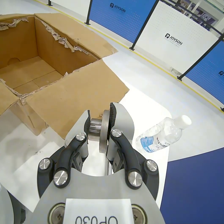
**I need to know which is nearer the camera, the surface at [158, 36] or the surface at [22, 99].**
surface at [22, 99]

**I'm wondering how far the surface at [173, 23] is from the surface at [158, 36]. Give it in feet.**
1.2

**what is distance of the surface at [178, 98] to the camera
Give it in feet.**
7.1

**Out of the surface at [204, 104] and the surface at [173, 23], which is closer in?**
surface at [173, 23]

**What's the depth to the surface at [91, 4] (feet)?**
7.4

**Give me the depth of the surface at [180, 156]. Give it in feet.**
4.3

